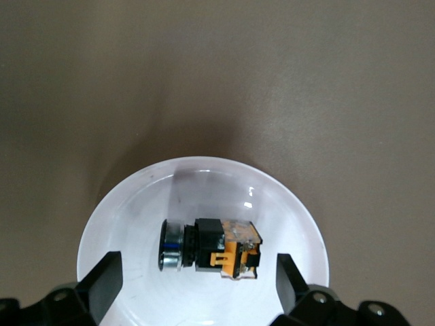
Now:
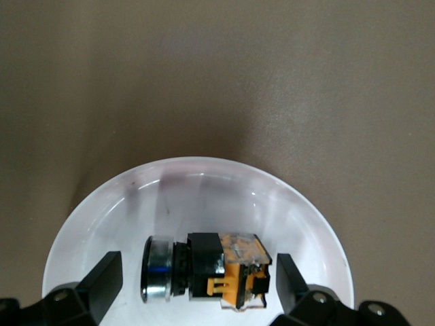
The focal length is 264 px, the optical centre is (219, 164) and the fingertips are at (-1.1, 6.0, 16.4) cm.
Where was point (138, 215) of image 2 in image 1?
[155, 203]
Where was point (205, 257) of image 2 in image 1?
[210, 236]
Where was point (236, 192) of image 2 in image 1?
[236, 186]
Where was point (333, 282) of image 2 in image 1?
[313, 263]
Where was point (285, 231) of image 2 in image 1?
[275, 220]
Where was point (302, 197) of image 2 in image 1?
[290, 193]
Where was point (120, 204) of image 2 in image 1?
[140, 194]
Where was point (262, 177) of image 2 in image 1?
[258, 175]
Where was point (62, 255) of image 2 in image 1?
[93, 234]
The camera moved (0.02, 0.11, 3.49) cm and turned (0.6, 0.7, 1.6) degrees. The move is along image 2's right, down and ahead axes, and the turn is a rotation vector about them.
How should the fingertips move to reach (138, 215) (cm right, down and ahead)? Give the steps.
In image 1: (155, 203)
Lens distortion: small
With the camera's turn undone = (155, 203) rotated by (-0.6, -0.7, -1.6) degrees = (153, 208)
Disparity in x = 153 - 138 = 15 px
Pixels from centre = 153 - 219 = -66 px
Depth = (focal length * move right - pixels from centre * move ahead) / disparity = (264 * 0.02 - (-66) * 3.49) / 15 = (5.28 - (-230.34)) / 15 = 235.62 / 15 = 15.7 cm
Right of the camera = (x - centre x) * depth / focal length = (138 - 219) * 15.7 / 264 = -4.8 cm
Down from the camera = (y - centre y) * depth / focal length = (215 - 164) * 15.7 / 264 = 3.0 cm
Offset = (right, down, depth) - fingertips = (-4.8, 3.0, 15.7) - (-1.1, 6.0, 16.4) = (-3.7, -3.0, -0.7) cm
If I closed now, would that point be between the fingertips? no
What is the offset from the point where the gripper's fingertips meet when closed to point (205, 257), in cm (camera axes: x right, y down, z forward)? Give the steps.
In image 1: (210, 236)
Lens distortion: small
With the camera's turn undone = (210, 236) rotated by (-0.6, -0.7, -1.6) degrees = (209, 239)
Disparity in y = 239 - 257 = -18 px
Pixels from centre = 239 - 164 = 75 px
Depth = (focal length * move down - pixels from centre * move ahead) / disparity = (264 * 0.11 - 75 * 3.49) / (-18) = (29.04 - 261.75) / (-18) = -232.71 / (-18) = 12.9 cm
Right of the camera = (x - centre x) * depth / focal length = (205 - 219) * 12.9 / 264 = -0.7 cm
Down from the camera = (y - centre y) * depth / focal length = (257 - 164) * 12.9 / 264 = 4.5 cm
Offset = (right, down, depth) - fingertips = (-0.7, 4.5, 12.9) - (-1.1, 6.0, 16.4) = (0.4, -1.5, -3.5) cm
If I closed now, would that point be between the fingertips? maybe
